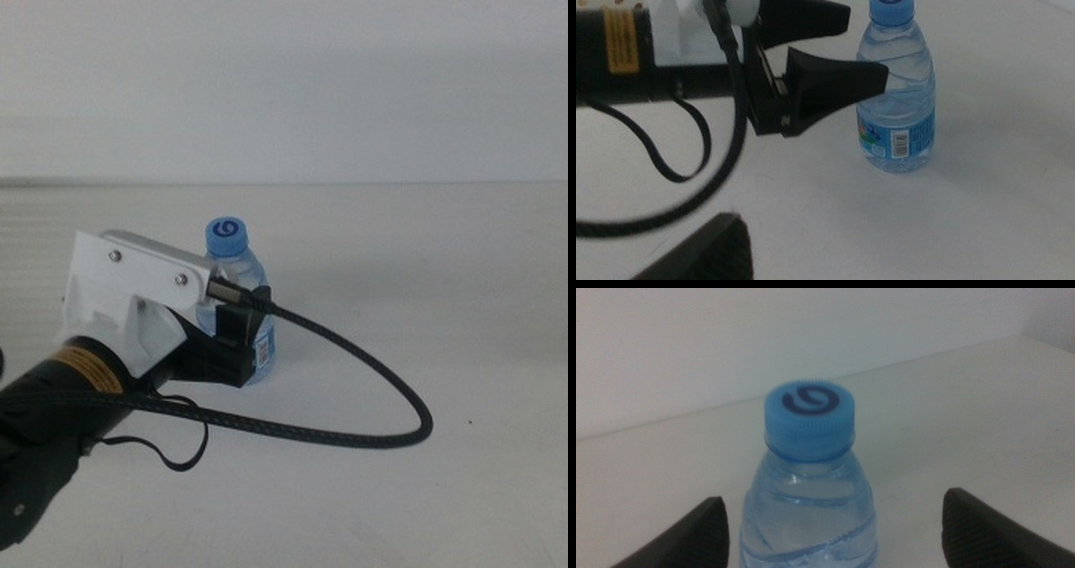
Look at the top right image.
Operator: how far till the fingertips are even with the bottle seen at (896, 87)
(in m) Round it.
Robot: 0.32
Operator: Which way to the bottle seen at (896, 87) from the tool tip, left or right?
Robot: left
